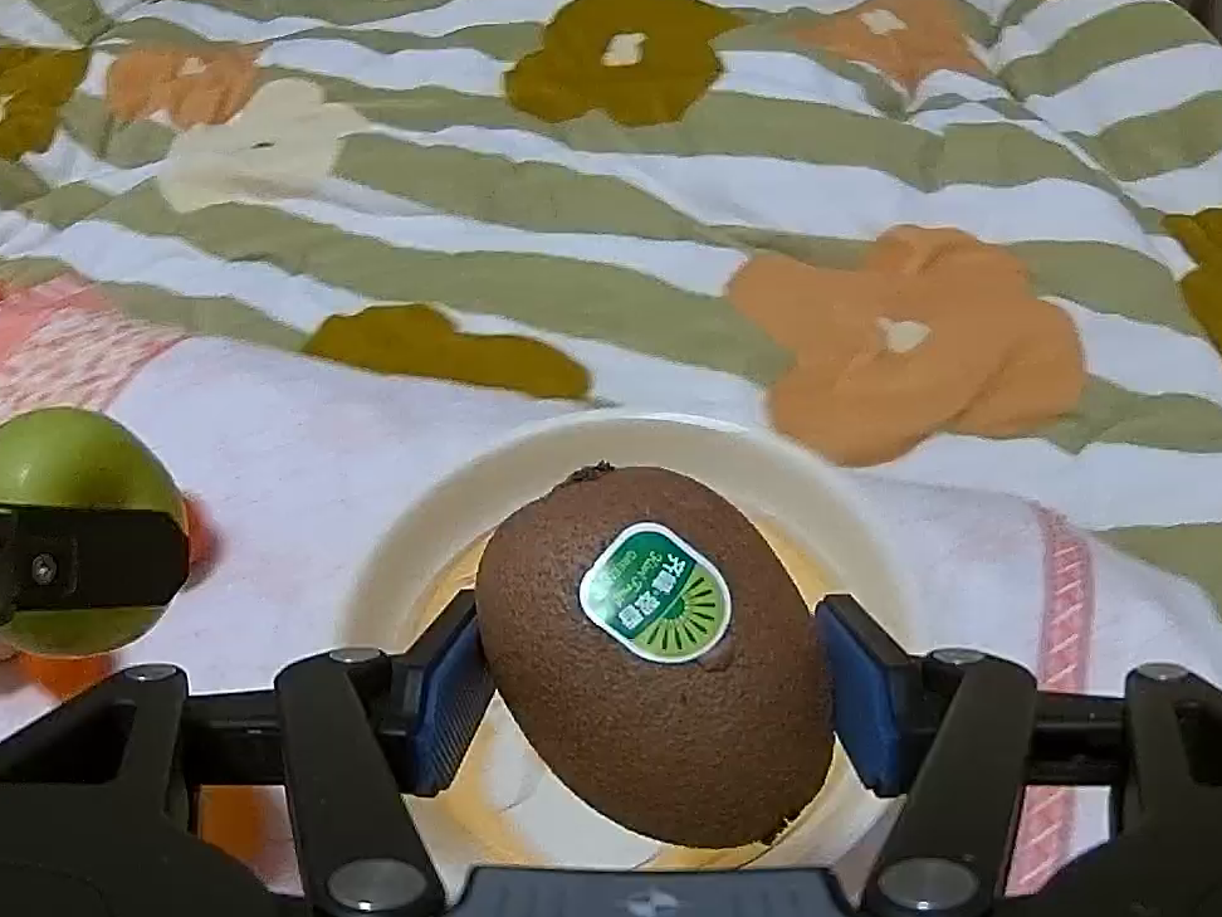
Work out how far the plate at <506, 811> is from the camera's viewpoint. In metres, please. Approx. 0.279 metres
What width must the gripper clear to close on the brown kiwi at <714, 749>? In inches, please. Approx. 1.6 inches
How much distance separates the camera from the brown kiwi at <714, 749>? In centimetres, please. Approx. 11.3 centimetres
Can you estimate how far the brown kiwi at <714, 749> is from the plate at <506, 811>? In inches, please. Approx. 7.7 inches
